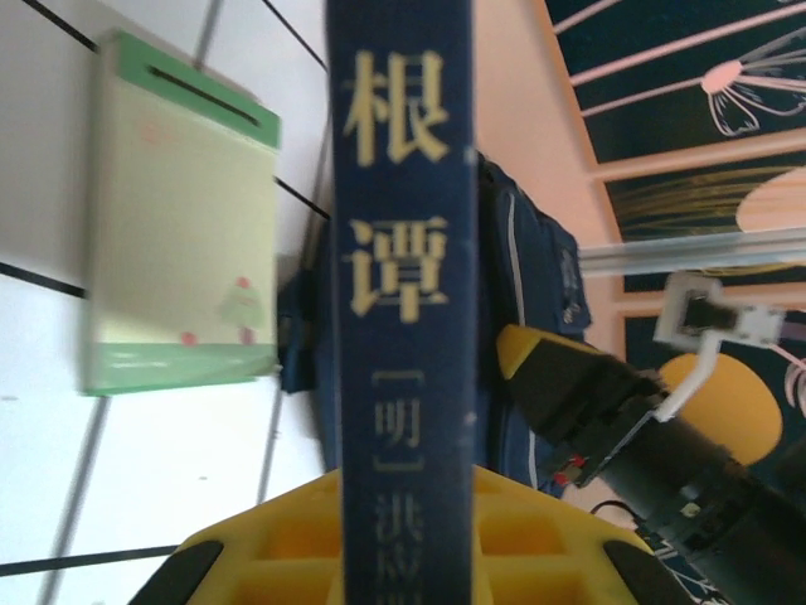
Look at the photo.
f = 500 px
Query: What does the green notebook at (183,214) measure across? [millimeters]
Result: roughly 89 millimeters
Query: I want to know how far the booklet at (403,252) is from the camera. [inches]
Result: roughly 2.0 inches
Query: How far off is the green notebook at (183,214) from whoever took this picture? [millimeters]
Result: roughly 220 millimeters
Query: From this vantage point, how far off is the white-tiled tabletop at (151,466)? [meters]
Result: roughly 0.218 meters
